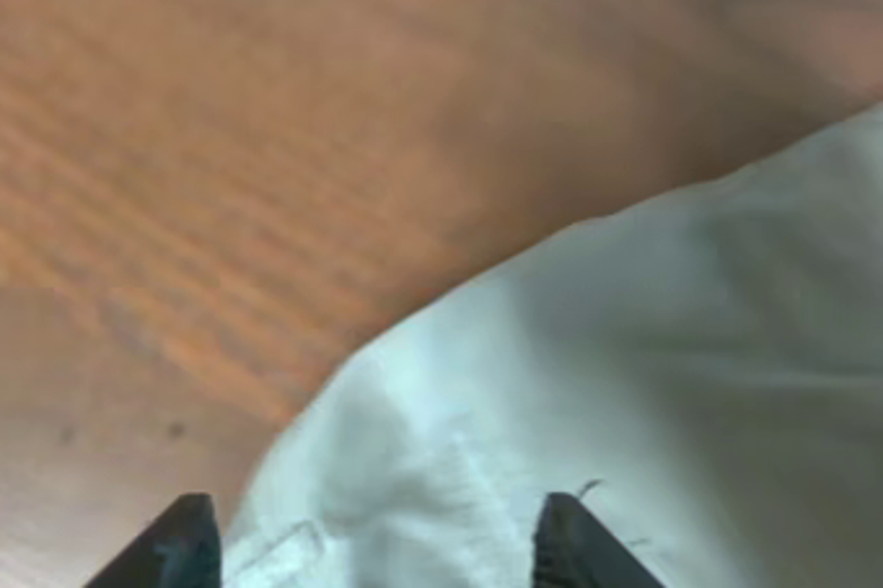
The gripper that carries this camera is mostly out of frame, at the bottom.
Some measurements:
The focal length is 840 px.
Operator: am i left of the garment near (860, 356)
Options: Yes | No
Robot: Yes
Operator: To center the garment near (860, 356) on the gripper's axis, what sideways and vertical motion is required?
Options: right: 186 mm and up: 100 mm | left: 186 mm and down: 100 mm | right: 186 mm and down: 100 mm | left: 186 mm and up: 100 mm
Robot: right: 186 mm and down: 100 mm
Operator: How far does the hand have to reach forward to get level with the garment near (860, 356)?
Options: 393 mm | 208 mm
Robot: 208 mm
